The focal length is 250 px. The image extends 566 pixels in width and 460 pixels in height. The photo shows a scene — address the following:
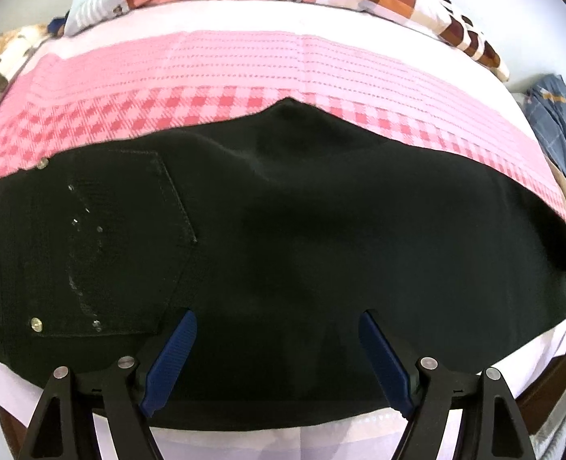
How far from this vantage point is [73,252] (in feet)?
0.386

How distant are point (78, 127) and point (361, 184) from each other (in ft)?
0.930

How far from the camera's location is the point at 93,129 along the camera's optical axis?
18.4 centimetres

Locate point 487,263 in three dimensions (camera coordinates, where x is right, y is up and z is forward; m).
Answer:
(0.200, -0.029, 0.181)

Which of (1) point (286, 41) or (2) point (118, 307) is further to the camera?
(1) point (286, 41)

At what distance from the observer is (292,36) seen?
26.2 cm

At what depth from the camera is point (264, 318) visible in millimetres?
142

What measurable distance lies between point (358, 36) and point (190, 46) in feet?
0.818

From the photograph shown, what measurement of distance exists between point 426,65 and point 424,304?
1.261ft

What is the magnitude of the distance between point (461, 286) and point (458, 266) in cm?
1.7

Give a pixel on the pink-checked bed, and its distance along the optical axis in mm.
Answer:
[154, 75], 213 mm

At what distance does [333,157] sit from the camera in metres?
0.168

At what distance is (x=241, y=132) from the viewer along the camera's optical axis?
17.0 cm

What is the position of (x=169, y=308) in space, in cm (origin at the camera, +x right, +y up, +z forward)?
(-6.8, -4.7, 13.4)

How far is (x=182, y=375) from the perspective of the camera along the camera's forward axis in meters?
0.124

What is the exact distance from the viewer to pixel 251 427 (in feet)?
0.393

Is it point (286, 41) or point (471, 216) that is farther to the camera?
point (286, 41)

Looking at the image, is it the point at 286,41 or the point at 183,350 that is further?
the point at 286,41
